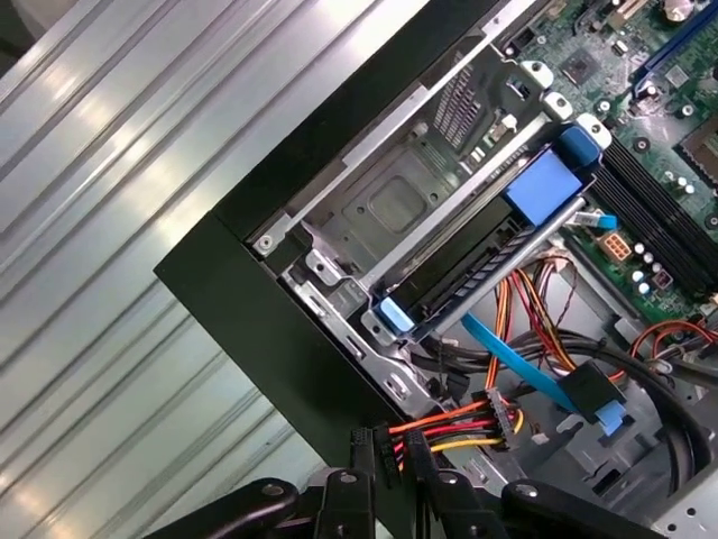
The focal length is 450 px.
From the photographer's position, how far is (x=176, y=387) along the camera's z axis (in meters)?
0.363

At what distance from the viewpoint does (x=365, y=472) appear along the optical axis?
114mm

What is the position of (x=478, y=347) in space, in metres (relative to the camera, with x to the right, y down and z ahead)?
(0.092, 0.056, 0.342)

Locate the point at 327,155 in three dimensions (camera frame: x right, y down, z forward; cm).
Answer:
(-1.3, -4.7, 17.5)

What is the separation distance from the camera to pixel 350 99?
17.4 centimetres

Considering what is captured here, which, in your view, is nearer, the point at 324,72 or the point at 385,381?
the point at 385,381

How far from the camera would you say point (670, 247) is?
0.311 meters

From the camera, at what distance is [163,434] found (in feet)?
1.193

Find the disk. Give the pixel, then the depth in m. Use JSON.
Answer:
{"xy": [477, 254], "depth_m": 0.193}

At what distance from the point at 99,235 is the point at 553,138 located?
1.139ft

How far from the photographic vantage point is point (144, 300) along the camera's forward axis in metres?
0.364

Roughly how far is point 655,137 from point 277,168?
11.46 inches

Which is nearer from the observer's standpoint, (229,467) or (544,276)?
(544,276)

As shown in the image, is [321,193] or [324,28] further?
[324,28]

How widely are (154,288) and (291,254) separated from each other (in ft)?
0.758

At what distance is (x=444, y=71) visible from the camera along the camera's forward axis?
0.584 feet

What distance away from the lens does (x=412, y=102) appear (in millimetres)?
179

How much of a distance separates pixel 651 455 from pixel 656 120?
244 mm
